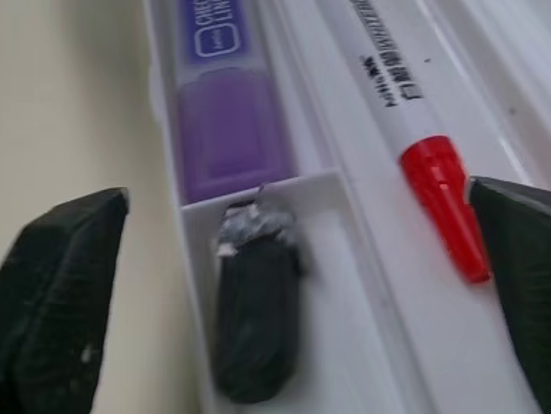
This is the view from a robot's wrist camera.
1. the small dark grey block at (256, 301) broader than 4.3 cm
A) Yes
B) No
B) No
2. the depth at the red marker at (381, 94)?
A) 15 cm
B) 28 cm
A) 15 cm
3. If I'm looking through this camera, how far away is the purple highlighter at (217, 57)?
A) 29 cm
B) 8 cm
C) 15 cm
D) 53 cm
C) 15 cm
4. how big is the small dark grey block at (256, 301) lengthwise
A) 8 cm
B) 4 cm
B) 4 cm
